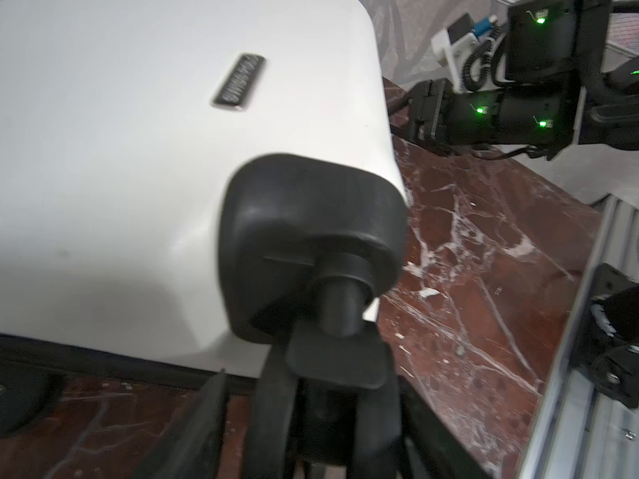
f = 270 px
The spot at column 470, row 177 — depth, in centimeters?
roughly 51cm
Checking: how far is the spot at column 441, row 284 from my camera right now, in centimeters?
roughly 37cm
What's the spatial distance between the spot at column 532, row 401 and the spot at column 441, row 284, in centimeters?
roughly 14cm
